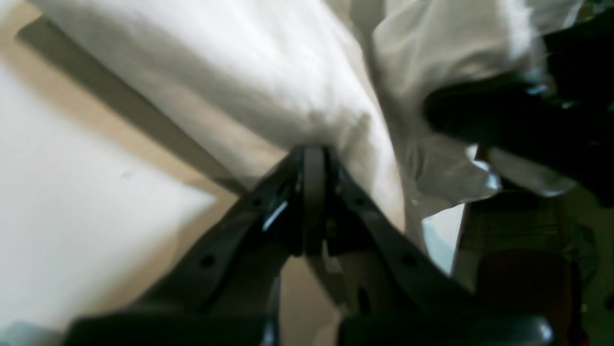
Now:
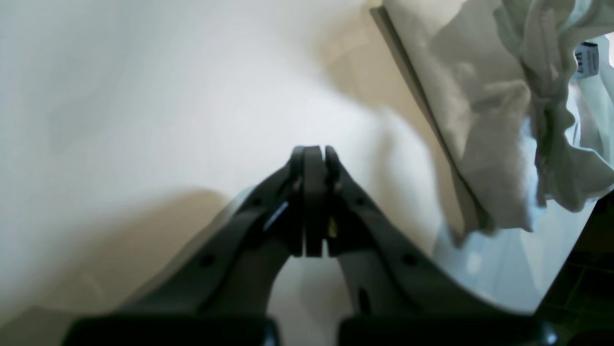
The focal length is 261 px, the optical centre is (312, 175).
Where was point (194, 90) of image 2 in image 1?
out of view
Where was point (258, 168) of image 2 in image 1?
out of view
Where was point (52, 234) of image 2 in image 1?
out of view
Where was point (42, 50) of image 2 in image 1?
out of view
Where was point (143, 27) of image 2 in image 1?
out of view
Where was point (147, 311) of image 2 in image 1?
on the gripper
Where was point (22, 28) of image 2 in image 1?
out of view
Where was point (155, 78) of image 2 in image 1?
out of view
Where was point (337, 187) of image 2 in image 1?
on the gripper
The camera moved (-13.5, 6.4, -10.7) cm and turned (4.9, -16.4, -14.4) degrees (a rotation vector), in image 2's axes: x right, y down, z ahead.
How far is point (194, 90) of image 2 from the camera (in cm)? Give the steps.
Same point in image 1: out of view, so can't triangulate
Depth ≈ 13.8 cm
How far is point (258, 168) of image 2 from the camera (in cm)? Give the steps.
Same point in image 1: out of view, so can't triangulate
Depth ≈ 14.9 cm
